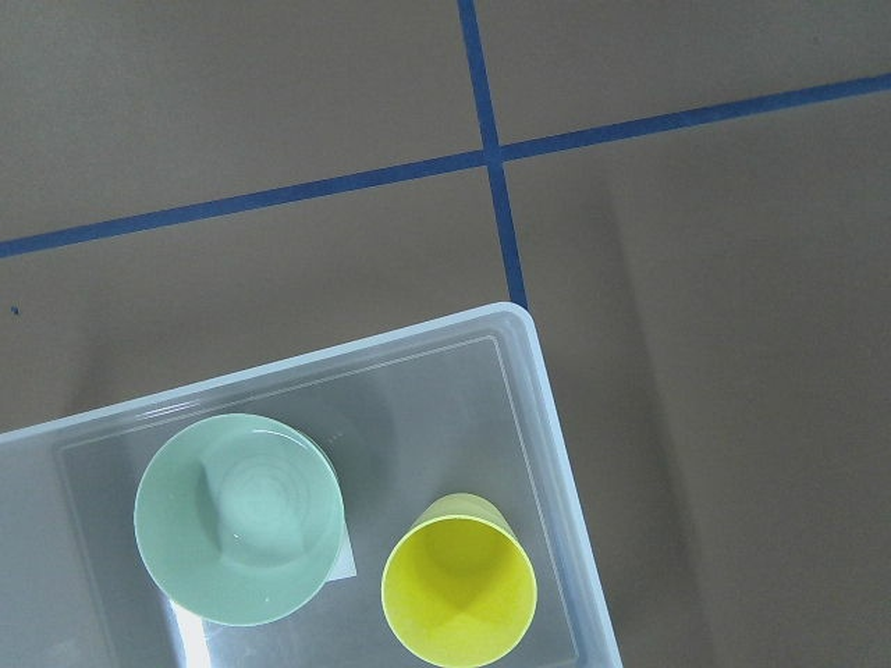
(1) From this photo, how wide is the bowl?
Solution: Approximately 12 cm
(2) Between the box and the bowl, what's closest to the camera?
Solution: The box
